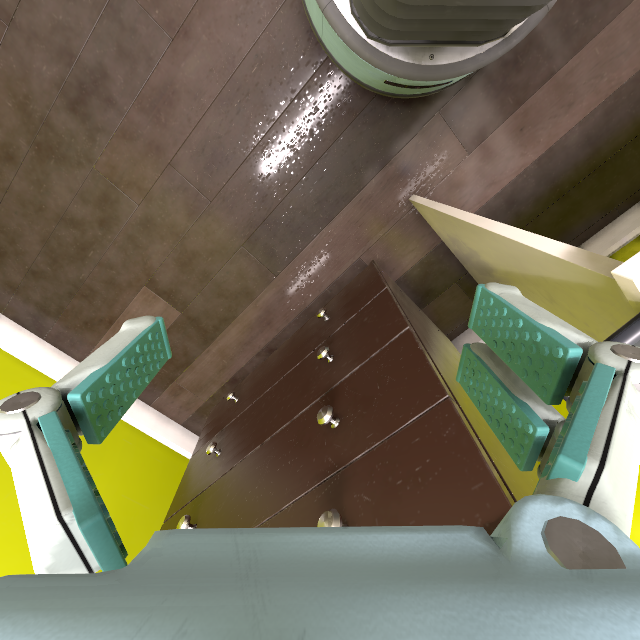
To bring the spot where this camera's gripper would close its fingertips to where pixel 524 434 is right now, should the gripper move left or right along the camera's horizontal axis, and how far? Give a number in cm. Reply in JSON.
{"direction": "right", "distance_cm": 6.2}

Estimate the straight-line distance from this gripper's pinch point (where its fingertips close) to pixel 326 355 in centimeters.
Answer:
55.5

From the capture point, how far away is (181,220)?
0.937 meters

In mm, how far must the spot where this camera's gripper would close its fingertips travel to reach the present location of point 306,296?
922

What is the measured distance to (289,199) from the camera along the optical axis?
0.915 m

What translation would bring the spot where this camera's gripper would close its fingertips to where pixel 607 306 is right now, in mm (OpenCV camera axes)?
(306, -20, 209)

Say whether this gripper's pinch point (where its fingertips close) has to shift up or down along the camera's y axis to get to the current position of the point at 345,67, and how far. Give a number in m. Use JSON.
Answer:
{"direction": "up", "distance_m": 0.561}

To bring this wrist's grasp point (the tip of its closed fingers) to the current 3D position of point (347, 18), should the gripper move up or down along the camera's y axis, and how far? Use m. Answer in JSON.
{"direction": "up", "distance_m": 0.532}

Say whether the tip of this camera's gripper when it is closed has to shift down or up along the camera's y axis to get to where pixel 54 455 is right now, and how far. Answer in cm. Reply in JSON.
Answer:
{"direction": "down", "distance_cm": 2.2}

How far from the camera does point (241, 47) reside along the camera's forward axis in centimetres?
76.4

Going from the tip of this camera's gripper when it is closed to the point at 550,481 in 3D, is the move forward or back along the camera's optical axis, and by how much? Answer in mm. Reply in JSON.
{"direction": "back", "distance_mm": 79}

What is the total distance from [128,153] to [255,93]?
0.377m

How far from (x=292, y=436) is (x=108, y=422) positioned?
54.5 cm

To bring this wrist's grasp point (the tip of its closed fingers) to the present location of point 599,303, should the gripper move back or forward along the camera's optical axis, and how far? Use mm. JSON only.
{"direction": "forward", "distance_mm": 221}

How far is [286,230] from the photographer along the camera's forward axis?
95.3 cm

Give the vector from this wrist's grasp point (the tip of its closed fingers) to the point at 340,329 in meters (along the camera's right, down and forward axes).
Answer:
(0.050, 0.017, 0.640)

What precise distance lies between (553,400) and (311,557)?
79 millimetres

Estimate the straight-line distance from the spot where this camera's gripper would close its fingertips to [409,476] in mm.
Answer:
300

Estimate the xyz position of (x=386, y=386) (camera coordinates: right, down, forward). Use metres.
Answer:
(0.103, 0.103, 0.494)

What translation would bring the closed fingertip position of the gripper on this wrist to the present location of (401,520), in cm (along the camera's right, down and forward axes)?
(8.5, 20.1, 19.9)
